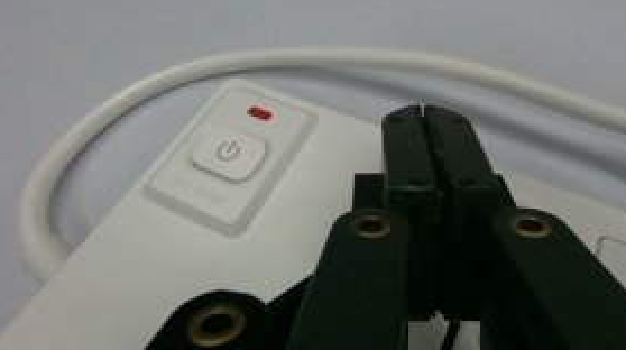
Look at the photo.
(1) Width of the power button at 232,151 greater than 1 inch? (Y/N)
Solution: N.
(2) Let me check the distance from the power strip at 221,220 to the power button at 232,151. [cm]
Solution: Around 1.8 centimetres.
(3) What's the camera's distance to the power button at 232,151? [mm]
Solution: Around 120 millimetres.
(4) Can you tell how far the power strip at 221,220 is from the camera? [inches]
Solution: Around 4.3 inches.
